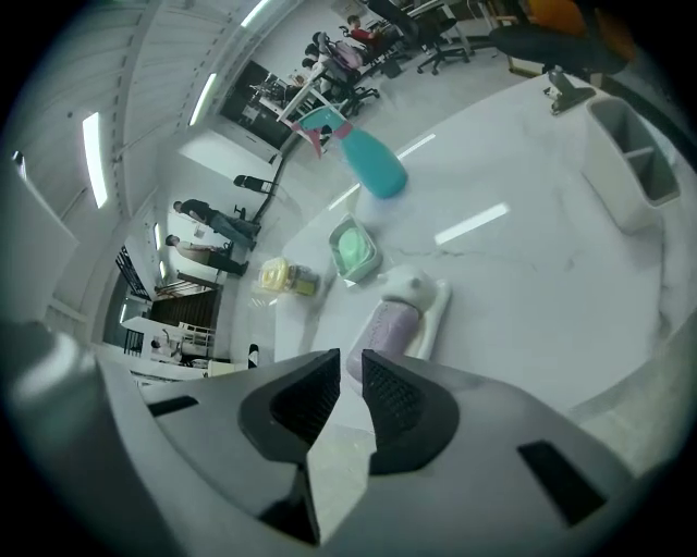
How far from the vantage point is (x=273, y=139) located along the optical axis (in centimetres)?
404.8

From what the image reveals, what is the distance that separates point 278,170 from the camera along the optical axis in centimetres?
403.4

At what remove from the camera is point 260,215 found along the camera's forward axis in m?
3.573

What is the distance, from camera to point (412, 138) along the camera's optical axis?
3.023 feet

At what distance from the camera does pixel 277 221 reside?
2.369 m

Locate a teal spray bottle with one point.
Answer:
(370, 163)

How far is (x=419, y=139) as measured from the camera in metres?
0.283

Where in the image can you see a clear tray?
(354, 249)

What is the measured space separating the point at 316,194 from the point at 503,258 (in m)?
1.787

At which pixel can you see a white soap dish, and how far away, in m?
(438, 307), 0.172 m

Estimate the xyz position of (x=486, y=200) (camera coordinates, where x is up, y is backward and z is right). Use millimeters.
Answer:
(96, -176, 181)

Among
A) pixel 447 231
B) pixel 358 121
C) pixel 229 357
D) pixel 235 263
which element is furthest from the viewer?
pixel 235 263

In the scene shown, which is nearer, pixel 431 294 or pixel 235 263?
pixel 431 294

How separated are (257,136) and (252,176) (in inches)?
90.81

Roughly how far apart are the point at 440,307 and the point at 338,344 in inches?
7.37

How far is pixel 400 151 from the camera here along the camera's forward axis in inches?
12.31

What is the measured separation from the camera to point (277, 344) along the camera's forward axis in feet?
1.354

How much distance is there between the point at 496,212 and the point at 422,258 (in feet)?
0.388

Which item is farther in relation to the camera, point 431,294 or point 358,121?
point 358,121

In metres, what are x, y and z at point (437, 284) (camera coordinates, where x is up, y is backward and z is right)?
(-0.016, -0.189, 0.105)
